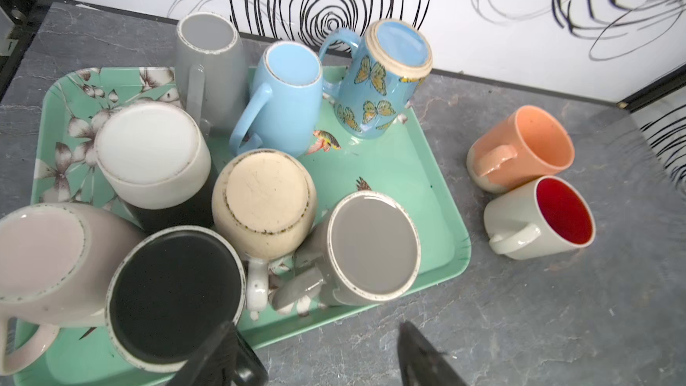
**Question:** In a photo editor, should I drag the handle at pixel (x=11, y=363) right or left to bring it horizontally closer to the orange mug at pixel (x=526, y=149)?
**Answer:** right

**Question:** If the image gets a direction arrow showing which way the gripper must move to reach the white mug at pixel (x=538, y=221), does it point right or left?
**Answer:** right

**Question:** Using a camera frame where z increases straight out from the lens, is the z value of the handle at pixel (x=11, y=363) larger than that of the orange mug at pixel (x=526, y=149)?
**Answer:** no

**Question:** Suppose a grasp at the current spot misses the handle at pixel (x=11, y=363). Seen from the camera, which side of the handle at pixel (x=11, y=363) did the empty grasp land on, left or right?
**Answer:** right

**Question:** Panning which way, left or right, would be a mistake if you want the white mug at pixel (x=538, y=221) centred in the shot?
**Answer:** left

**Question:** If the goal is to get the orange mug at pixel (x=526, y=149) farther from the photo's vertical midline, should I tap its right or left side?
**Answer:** left

